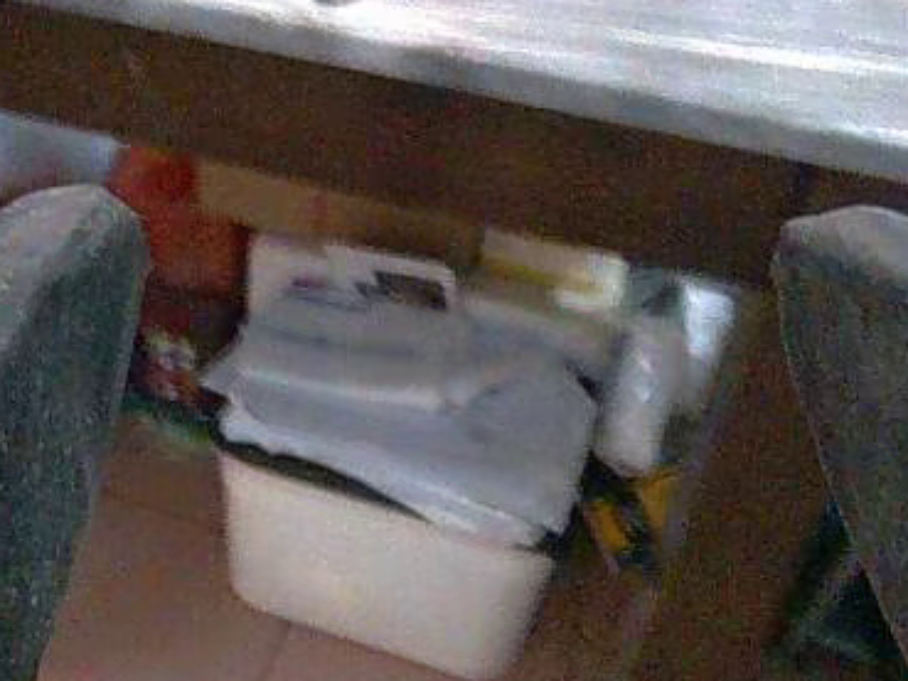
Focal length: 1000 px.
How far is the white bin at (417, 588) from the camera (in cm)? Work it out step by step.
True size ~ 29.8 cm
Edge pixels: (225, 526), (529, 624)
Size in pixels = sqrt((529 - 225)**2 + (624 - 526)**2) = 319 px
Depth = focal length * true size / size in pixels = 1000 * 29.8 / 319 = 93.4 cm
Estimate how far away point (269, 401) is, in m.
0.897
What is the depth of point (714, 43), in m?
0.453
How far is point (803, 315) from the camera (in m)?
0.099
